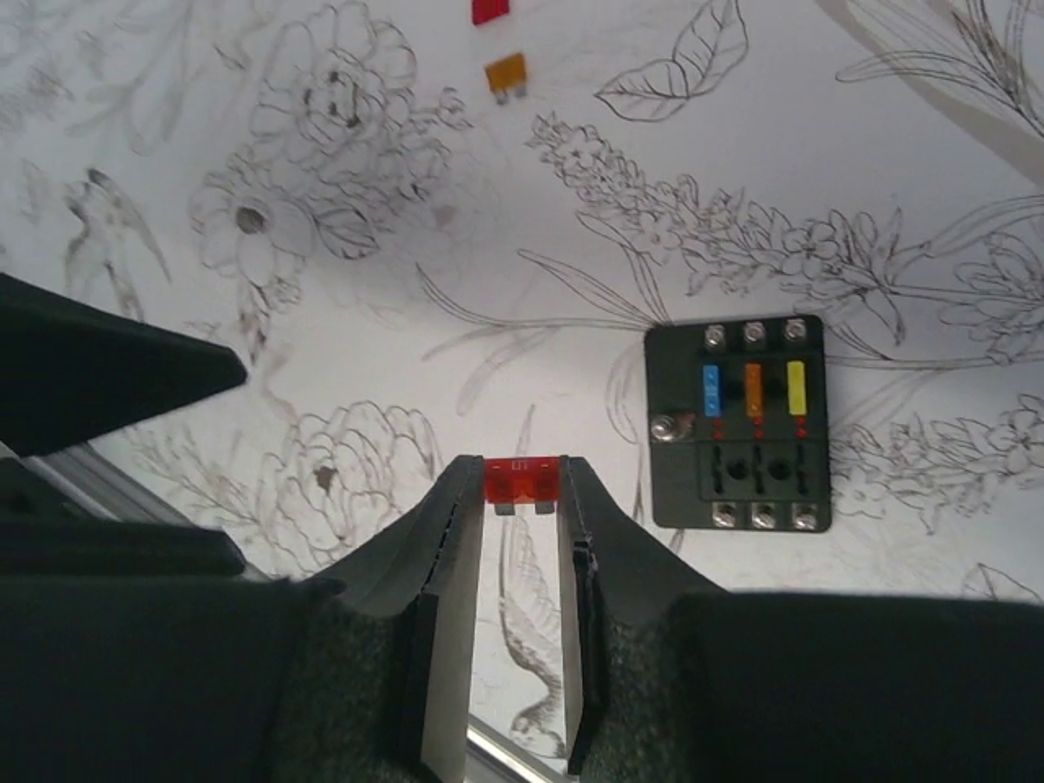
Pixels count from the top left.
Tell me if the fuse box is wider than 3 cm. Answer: Yes.
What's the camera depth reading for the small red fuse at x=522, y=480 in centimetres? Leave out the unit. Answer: 14.7
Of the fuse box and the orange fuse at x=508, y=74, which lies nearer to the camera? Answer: fuse box
